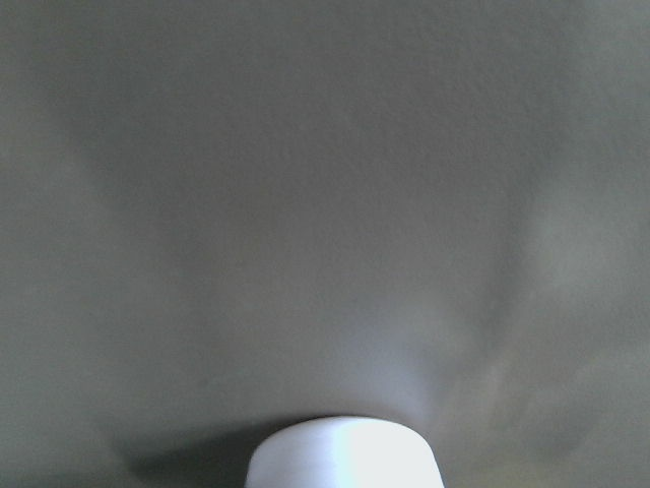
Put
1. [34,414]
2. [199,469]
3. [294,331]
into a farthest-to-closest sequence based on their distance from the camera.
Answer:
[199,469]
[34,414]
[294,331]

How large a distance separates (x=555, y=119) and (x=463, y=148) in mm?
13

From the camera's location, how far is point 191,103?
2.59 inches

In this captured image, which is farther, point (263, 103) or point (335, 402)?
point (335, 402)

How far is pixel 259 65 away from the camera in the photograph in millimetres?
62

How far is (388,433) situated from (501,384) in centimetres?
3.4

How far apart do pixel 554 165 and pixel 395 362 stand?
0.203 feet

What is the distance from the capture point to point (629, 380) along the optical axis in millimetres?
126

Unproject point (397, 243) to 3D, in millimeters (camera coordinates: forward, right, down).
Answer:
(86, 13, 0)

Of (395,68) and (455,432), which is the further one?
(455,432)

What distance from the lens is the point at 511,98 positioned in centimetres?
6.7

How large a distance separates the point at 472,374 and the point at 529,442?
0.174 ft

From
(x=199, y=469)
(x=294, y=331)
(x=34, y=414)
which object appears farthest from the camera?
(x=199, y=469)

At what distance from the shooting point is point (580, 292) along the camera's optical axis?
98mm

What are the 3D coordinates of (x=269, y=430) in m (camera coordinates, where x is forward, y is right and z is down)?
(0.142, -0.017, 0.057)

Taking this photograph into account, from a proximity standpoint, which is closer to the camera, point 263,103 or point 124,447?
point 263,103

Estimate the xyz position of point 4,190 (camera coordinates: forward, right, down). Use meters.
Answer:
(0.075, -0.052, -0.008)

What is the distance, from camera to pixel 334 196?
0.256 feet

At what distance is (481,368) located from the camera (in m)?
0.12

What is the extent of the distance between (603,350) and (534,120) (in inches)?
2.90

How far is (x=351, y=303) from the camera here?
99 millimetres

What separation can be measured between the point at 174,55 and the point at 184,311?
55 mm

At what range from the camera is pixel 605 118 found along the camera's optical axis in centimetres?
6.9
